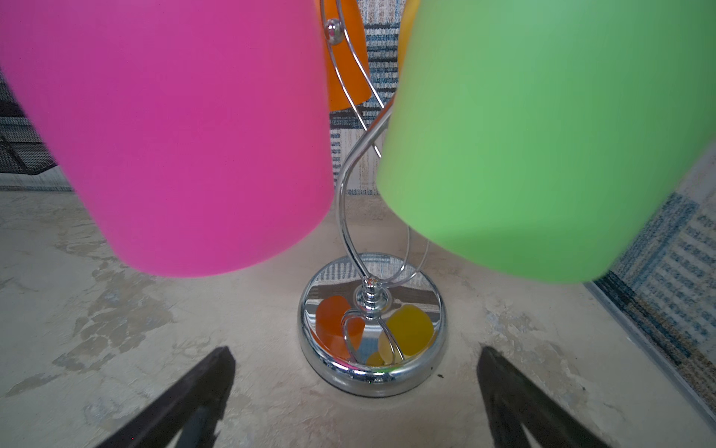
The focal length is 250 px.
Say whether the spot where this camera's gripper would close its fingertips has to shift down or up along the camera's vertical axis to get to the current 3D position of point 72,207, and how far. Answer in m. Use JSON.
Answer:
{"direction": "up", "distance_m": 0.075}

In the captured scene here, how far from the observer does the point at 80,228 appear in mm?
397

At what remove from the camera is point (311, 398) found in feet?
0.657

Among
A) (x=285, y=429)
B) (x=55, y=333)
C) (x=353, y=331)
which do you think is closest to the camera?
(x=285, y=429)

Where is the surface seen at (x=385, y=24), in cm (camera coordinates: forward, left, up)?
(38.1, -4.8, 27.7)

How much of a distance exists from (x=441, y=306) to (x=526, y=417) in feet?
0.590

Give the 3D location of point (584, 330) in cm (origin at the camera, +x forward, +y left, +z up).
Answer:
(24.6, -22.6, -10.0)

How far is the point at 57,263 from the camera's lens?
1.090 feet

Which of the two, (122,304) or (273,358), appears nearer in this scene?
(273,358)

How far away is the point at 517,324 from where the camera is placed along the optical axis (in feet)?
0.827

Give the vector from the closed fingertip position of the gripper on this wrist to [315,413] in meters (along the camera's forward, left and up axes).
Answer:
(0.097, 0.030, -0.086)

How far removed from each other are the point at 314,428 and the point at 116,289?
28.0 centimetres

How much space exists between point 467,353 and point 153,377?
0.275 m

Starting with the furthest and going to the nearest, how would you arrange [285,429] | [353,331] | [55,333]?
[55,333], [353,331], [285,429]

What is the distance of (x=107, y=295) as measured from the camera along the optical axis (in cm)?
28.7

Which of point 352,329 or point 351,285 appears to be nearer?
point 352,329

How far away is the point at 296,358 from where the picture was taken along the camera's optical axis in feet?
0.744

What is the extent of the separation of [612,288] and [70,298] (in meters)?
0.657

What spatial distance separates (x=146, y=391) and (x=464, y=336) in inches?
10.99

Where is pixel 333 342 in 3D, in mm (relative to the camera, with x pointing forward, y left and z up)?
(219, 18, -98)

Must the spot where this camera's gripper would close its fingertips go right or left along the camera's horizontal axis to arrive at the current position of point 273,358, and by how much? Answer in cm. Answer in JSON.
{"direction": "left", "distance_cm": 7.4}

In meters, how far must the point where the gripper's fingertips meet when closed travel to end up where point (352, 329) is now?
0.137

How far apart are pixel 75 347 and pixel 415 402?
1.035ft

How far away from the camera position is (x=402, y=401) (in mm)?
198

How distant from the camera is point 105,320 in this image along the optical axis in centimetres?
26.0

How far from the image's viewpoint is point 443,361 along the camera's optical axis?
0.221 m
